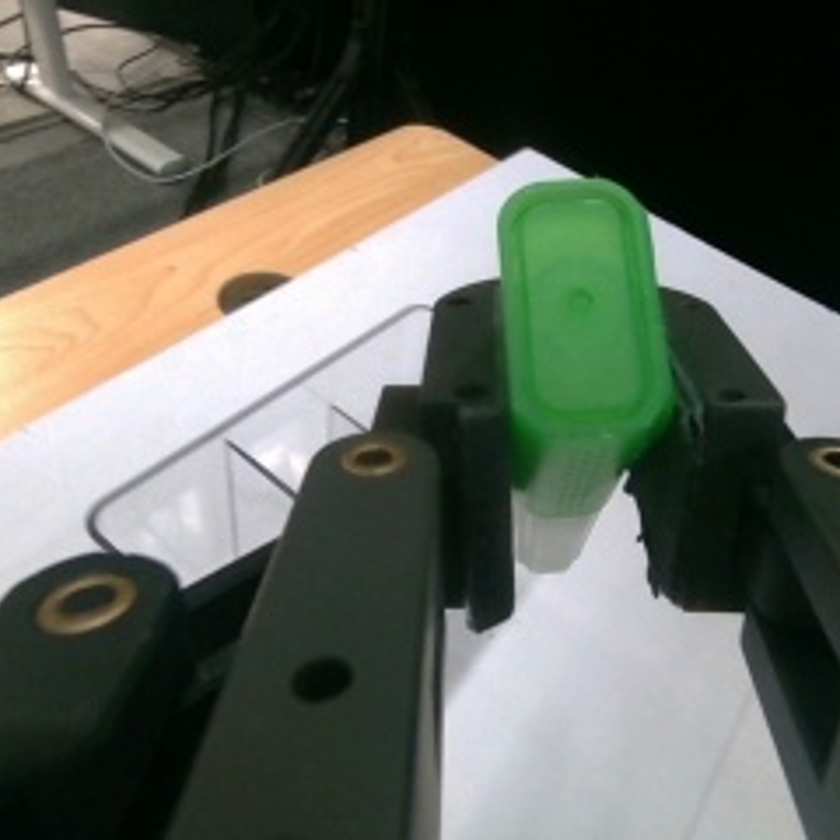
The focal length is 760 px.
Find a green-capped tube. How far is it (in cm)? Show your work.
Pixel: (575, 330)
Opposite edges: (506, 380), (674, 367)
Size in pixels = √((674 - 506)² + (380 - 367)²) = 169 px
Actual size ≈ 2.0 cm
Distance = focal length × actual size / size in pixels = 760 × 2.0 / 169 = 9.0 cm
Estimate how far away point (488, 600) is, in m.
0.092
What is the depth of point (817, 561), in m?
0.071
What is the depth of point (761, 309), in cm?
49.0
